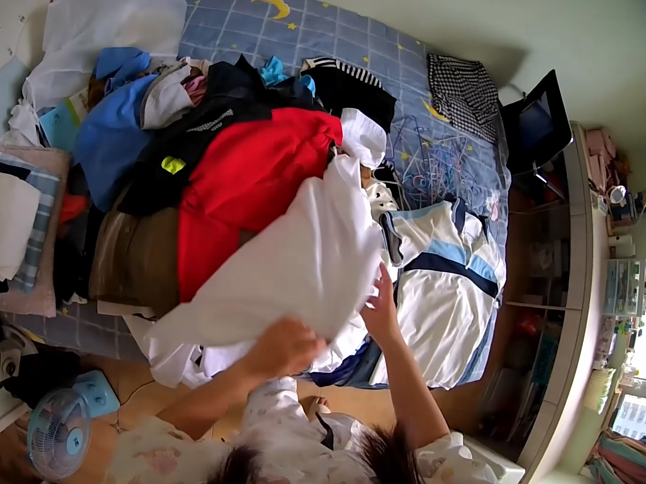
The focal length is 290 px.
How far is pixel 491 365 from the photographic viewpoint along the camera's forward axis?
194.6cm

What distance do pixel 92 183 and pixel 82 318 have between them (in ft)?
1.396

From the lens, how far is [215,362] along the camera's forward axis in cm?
66.6

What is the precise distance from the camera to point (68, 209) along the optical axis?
64.2 cm

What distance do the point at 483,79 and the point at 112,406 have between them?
2.443 m

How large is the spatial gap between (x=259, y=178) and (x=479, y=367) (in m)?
1.264

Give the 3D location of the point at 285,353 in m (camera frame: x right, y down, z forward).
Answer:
(-0.051, 0.163, 0.404)

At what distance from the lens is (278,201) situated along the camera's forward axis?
0.603 meters

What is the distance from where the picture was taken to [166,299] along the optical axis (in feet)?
1.749

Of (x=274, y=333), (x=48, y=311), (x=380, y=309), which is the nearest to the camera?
(x=274, y=333)

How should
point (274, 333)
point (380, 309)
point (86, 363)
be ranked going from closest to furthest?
1. point (274, 333)
2. point (380, 309)
3. point (86, 363)

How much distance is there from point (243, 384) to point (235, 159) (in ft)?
1.395

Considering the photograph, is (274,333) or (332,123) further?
(332,123)

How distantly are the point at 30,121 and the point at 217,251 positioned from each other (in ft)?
2.613

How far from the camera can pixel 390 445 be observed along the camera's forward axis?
0.209 meters

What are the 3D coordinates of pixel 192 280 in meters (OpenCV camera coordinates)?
(-0.256, 0.076, 0.534)

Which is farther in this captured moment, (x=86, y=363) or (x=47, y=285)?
(x=86, y=363)

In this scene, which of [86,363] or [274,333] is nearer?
[274,333]

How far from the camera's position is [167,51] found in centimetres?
68.2

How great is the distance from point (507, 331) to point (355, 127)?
2033 mm

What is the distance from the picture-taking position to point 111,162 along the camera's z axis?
572 millimetres

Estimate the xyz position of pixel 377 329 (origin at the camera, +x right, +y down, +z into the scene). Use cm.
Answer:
(9.7, 14.8, 48.3)

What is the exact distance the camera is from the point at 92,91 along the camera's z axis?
59.4cm
